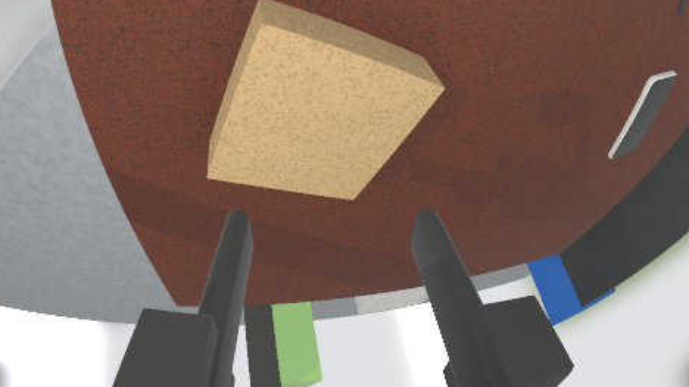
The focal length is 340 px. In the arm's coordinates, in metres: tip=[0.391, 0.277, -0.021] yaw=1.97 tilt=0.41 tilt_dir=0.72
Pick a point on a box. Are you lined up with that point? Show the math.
Box: pixel (315, 105)
Spot straight below the gripper: (307, 107)
Gap right in the picture ≈ 0.005 m
Gap up in the picture ≈ 0.001 m
Picture right, in the arm's axes = (cos(yaw), sin(yaw)) = (cos(1.97), sin(1.97)) = (-0.389, 0.921)
Picture up, in the arm's axes = (-sin(yaw), cos(yaw)) = (-0.921, -0.389)
Move = gap right · picture right + gap up · picture up = 0.005 · (-0.389, 0.921) + 0.001 · (-0.921, -0.389) = (-0.003, 0.004) m
New position = tip + move = (0.391, 0.277) + (-0.003, 0.004) = (0.388, 0.281) m
Length of the move = √((-0.003)² + 0.004²) = 0.005 m
Lined up (within 0.02 m)? 0.005 < 0.02, so yes
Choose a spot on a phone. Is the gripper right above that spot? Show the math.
Phone: pixel (644, 114)
Spot straight below the gripper: (307, 107)
Gap right in the picture ≈ 0.431 m
Gap up in the picture ≈ -0.055 m
Picture right, in the arm's axes = (cos(yaw), sin(yaw)) = (cos(1.97), sin(1.97)) = (-0.389, 0.921)
Picture up, in the arm's axes = (-sin(yaw), cos(yaw)) = (-0.921, -0.389)
Move = gap right · picture right + gap up · picture up = 0.431 · (-0.389, 0.921) + (-0.055) · (-0.921, -0.389) = (-0.117, 0.418) m
New position = tip + move = (0.391, 0.277) + (-0.117, 0.418) = (0.274, 0.695) m
Length of the move = √((-0.117)² + 0.418²) = 0.434 m
Lined up (within 0.02 m)? 0.434 ≥ 0.02, so no
